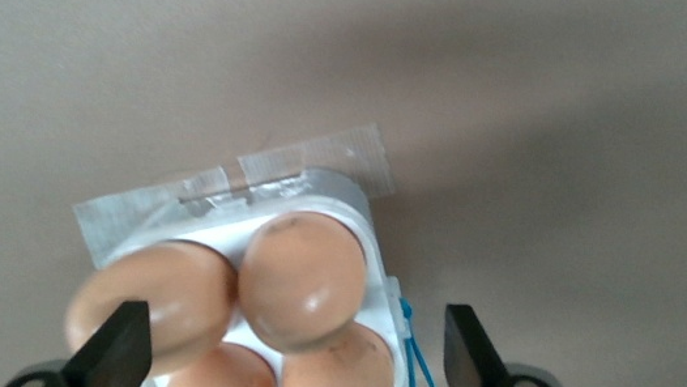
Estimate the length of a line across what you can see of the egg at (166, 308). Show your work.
Actual size ≈ 4.6 cm
Endpoints: (85, 282), (228, 328)
Size in the image = √((228 − 85)² + (328 − 282)²) = 150 px
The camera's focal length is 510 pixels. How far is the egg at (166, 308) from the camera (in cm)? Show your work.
Depth = focal length × actual size ÷ size in the image = 510 × 4.6 ÷ 150 = 15.6 cm
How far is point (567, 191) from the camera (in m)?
0.200
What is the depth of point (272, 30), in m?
0.185
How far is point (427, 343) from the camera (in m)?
0.221
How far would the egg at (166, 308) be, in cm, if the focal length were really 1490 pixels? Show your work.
Depth = focal length × actual size ÷ size in the image = 1490 × 4.6 ÷ 150 = 45.7 cm
